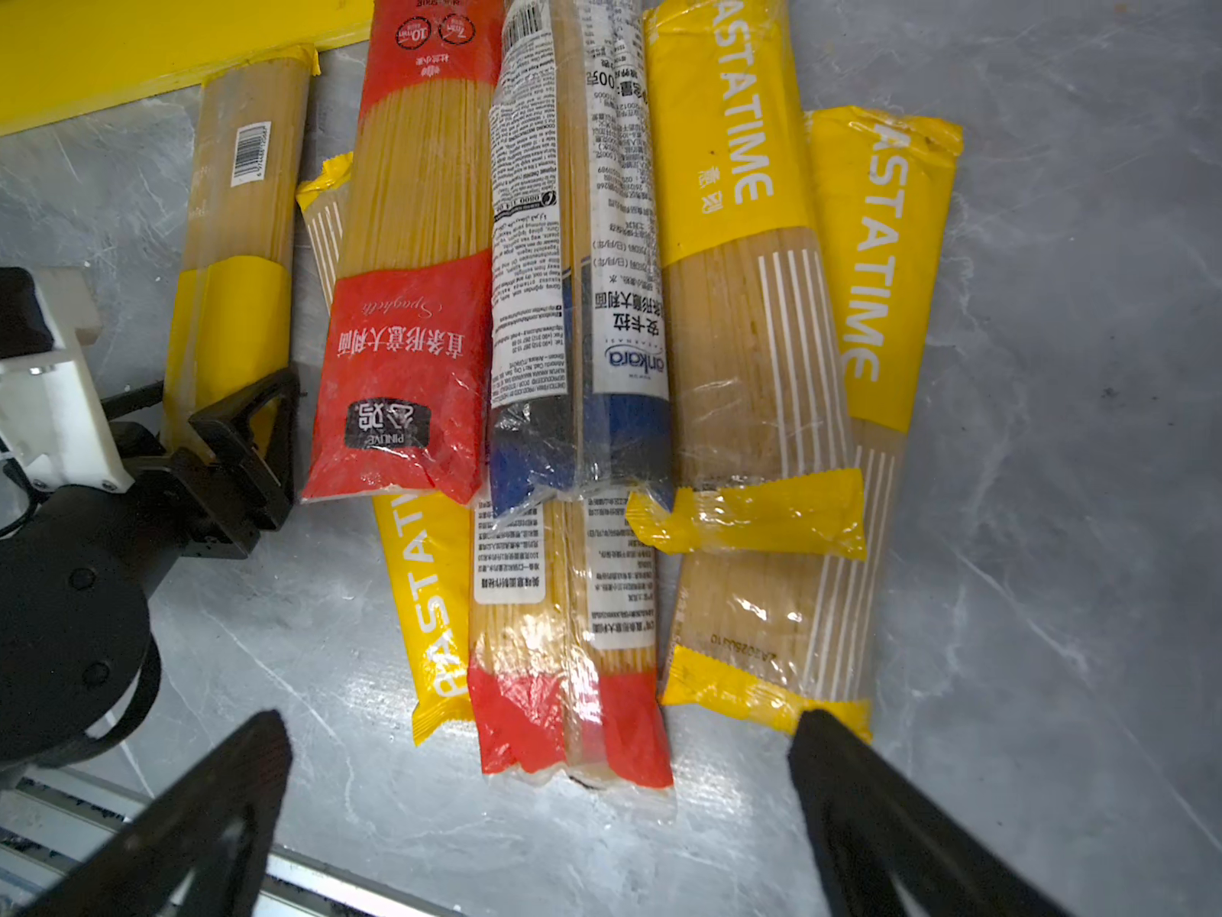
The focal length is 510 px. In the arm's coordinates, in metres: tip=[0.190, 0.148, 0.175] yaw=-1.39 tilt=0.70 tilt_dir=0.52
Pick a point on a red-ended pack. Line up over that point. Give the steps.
Red-ended pack: pixel (404, 377)
Spot straight below the gripper: (615, 626)
Error right in the image ≈ -0.087 m
Error up in the image ≈ 0.102 m
Image right, in the arm's axes = (cos(yaw), sin(yaw)) = (cos(-1.39), sin(-1.39)) = (0.180, -0.984)
Image up, in the arm's axes = (-sin(yaw), cos(yaw)) = (0.984, 0.180)
Move = error right × image right + error up × image up = -0.087 × (0.180, -0.984) + 0.102 × (0.984, 0.180) = (0.085, 0.104) m
New position = tip + move = (0.190, 0.148) + (0.085, 0.104) = (0.275, 0.252) m
Length of the move = √(0.085² + 0.104²) = 0.134 m
Lined up before moving (within 0.02 m)? 0.134 ≥ 0.02, so no
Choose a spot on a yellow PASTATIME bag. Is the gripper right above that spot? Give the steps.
Yellow PASTATIME bag: pixel (765, 663)
Spot straight below the gripper: (615, 626)
Error right in the image ≈ 0.059 m
Error up in the image ≈ -0.014 m
Image right, in the arm's axes = (cos(yaw), sin(yaw)) = (cos(-1.39), sin(-1.39)) = (0.180, -0.984)
Image up, in the arm's axes = (-sin(yaw), cos(yaw)) = (0.984, 0.180)
Move = error right × image right + error up × image up = 0.059 × (0.180, -0.984) + (-0.014) × (0.984, 0.180) = (-0.003, -0.061) m
New position = tip + move = (0.190, 0.148) + (-0.003, -0.061) = (0.187, 0.087) m
Length of the move = √((-0.003)² + (-0.061)²) = 0.061 m
Lined up (within 0.02 m)? 0.061 ≥ 0.02, so no
